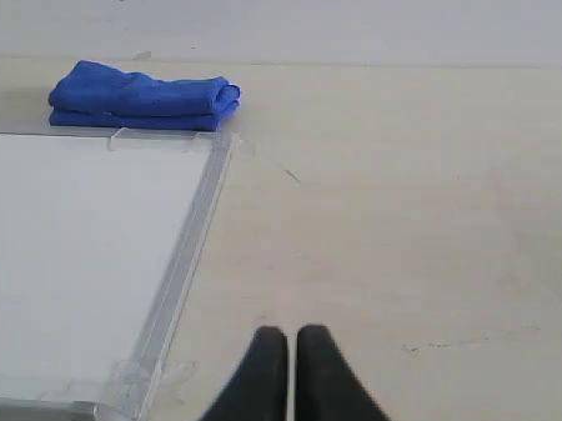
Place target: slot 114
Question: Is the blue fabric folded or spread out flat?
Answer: The blue fabric is folded.

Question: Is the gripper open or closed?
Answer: Almost fully closed

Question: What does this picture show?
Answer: A dark gripper points at a pale wooden-looking table, with a folded blue cloth at the back left and a white panel with a clear, shiny border on the left.

Question: Can you measure the spot at pixel <182, 232> to the cloth near <146, 98>? Report lengths in m. Reply in plain English.
Answer: The distance is about 0.165 metres.

Question: Along the viewing direction, how far away is the spot at pixel <195, 416>? Report lengths in m. Reply in plain English.
Answer: Its depth is about 0.314 metres.

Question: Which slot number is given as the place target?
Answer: The place target is slot 114.

Question: is the camera less than 1 metre away from the cloth near <146, 98>
Write 1 for yes and 0 for no.
Answer: 1

